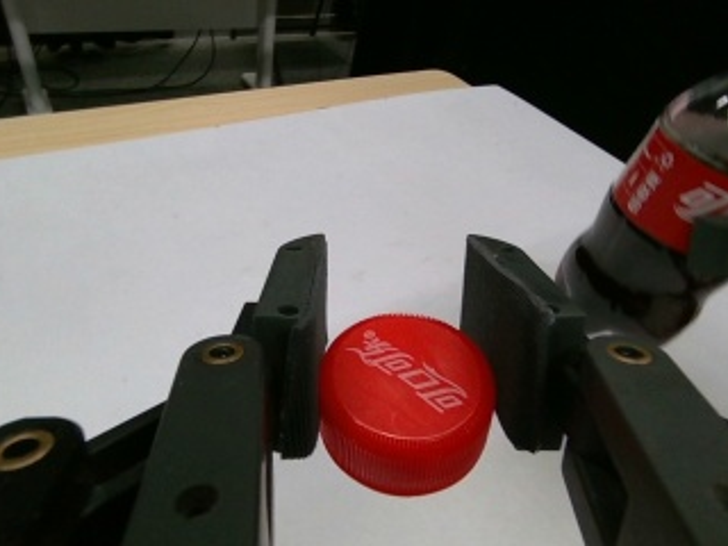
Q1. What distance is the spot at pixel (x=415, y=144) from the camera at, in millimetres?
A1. About 497 millimetres

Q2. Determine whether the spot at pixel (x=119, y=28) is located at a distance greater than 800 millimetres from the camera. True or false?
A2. True

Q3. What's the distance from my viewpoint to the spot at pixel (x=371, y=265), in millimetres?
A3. About 358 millimetres

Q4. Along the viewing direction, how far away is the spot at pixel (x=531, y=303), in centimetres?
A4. About 7.9 centimetres

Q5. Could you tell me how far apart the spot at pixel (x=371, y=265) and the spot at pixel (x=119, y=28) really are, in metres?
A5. About 1.523 metres

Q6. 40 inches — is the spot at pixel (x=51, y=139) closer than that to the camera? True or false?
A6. True

